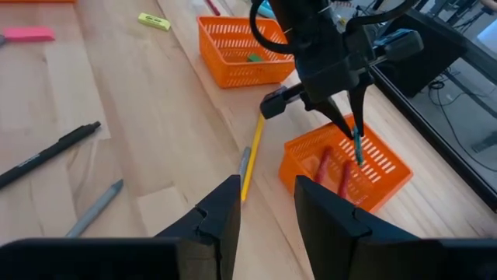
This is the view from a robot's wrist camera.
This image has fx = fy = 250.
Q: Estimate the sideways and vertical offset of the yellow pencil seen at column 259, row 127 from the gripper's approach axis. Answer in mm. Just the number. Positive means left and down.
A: (-6, +52)
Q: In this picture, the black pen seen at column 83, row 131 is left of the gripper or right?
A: left
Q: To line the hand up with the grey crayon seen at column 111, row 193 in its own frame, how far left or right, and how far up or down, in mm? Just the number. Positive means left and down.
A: (+143, +76)
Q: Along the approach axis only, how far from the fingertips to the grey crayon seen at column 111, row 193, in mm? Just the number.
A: 114
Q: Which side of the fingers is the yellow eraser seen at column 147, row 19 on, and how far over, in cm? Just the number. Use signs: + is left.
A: +17.7
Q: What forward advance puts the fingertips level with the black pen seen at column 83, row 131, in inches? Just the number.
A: 6.3
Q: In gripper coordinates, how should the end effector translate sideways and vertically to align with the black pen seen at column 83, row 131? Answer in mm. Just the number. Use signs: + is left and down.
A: (+187, +29)
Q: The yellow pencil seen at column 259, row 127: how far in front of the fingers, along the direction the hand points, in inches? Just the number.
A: 9.7
